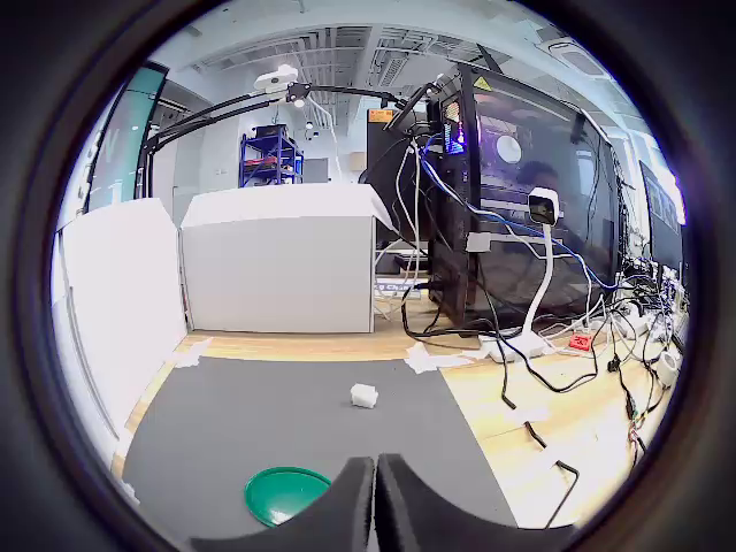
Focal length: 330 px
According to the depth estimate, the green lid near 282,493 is twenty centimetres from the camera.
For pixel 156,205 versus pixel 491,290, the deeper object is pixel 491,290.
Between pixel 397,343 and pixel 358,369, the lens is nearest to pixel 358,369.
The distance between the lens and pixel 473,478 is twenty-two centimetres.
